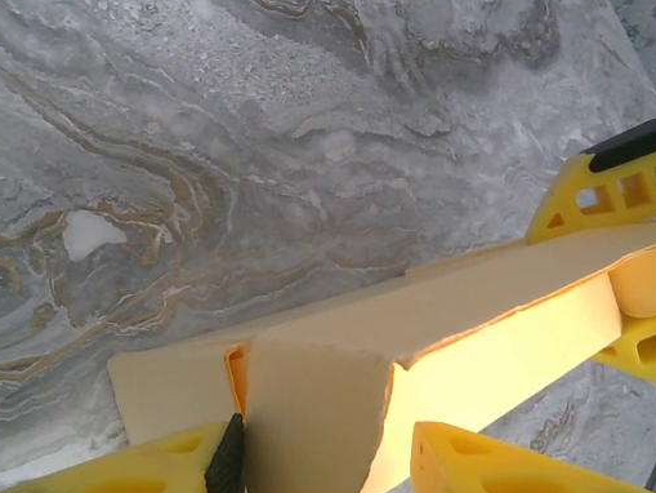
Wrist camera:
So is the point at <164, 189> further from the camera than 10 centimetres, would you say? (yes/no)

yes

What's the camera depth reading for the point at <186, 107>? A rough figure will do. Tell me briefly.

Close to 22 centimetres.

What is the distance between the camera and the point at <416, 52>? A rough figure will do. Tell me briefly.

About 33 centimetres from the camera.

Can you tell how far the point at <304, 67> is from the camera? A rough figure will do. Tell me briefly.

27 centimetres, roughly.

